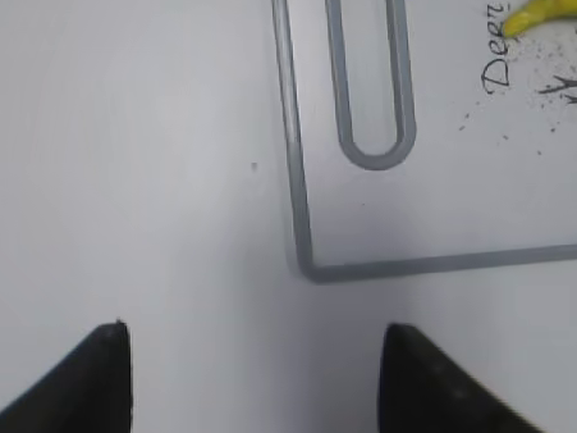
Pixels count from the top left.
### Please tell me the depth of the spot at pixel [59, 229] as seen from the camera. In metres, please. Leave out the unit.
0.341

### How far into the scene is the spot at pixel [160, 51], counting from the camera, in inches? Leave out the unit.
13.2

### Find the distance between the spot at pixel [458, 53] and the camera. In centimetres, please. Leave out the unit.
33.3

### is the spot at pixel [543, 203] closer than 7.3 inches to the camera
no

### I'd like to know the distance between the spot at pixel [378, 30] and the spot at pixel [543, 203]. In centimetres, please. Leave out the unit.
12.5

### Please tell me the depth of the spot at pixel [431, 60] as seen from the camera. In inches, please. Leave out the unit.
13.1

